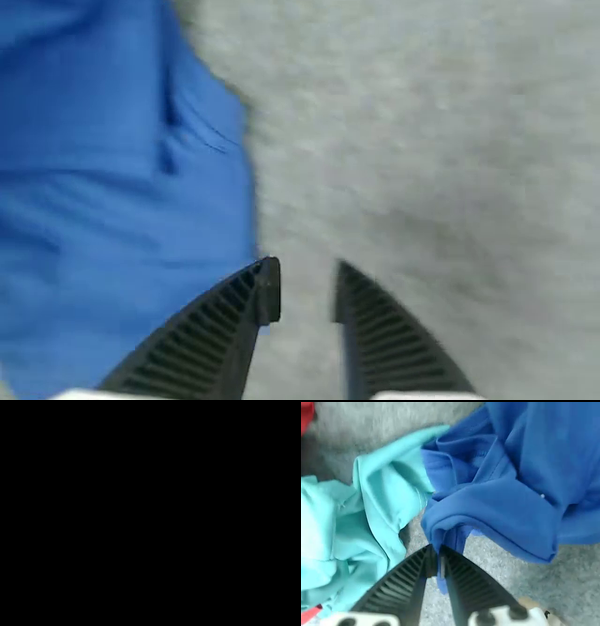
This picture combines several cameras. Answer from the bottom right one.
### How far away from the viewer does pixel 561,423 sit?
Close to 14.3 cm.

### How far from the camera would you say pixel 322,412 is?
Pixel 322,412 sits about 19.4 cm away.

### Can you tell me which is farther away, the teal shirt at pixel 371,509 or pixel 566,550?
Pixel 566,550 is farther.

### Depth-wise, which is further back, pixel 445,485 or pixel 503,577?
Pixel 503,577 is the farther one.

### Which sits closer to the camera, pixel 589,584 or pixel 395,476, in this frame?
The closer one is pixel 395,476.

